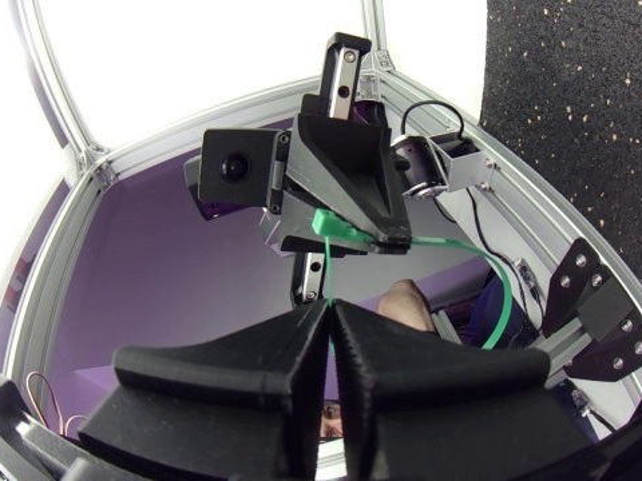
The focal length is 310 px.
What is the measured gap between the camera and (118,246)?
6.890 ft

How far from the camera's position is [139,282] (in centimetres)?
181.1

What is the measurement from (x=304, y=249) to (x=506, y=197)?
1.043ft

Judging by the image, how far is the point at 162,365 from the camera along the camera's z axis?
0.127 feet

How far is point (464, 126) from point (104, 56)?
0.736 meters

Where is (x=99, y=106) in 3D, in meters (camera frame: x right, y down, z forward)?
(-0.530, -0.307, 0.525)

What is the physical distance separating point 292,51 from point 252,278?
4.340ft

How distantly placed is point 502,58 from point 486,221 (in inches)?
10.91

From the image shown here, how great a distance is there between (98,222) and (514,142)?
3.203 meters

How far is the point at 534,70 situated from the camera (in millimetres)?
231

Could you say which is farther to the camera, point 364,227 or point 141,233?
point 141,233

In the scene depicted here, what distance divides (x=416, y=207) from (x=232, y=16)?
1.525 m

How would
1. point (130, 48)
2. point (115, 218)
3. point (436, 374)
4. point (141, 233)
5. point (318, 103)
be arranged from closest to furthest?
point (436, 374) → point (318, 103) → point (130, 48) → point (141, 233) → point (115, 218)

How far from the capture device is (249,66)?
0.584 metres

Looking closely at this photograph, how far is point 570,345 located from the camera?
0.604 ft

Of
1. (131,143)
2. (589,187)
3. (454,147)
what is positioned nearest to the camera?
(589,187)

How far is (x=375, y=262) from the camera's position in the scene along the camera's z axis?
1583mm

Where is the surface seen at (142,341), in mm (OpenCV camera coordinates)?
(-1064, 609, 1516)

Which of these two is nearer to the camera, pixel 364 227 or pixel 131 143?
pixel 364 227

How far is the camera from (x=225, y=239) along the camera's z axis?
6.335 ft

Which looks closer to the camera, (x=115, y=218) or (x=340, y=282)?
(x=340, y=282)

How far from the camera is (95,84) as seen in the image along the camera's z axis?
1.597 feet

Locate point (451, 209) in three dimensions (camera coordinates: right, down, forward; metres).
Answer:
(0.263, -0.062, 0.574)
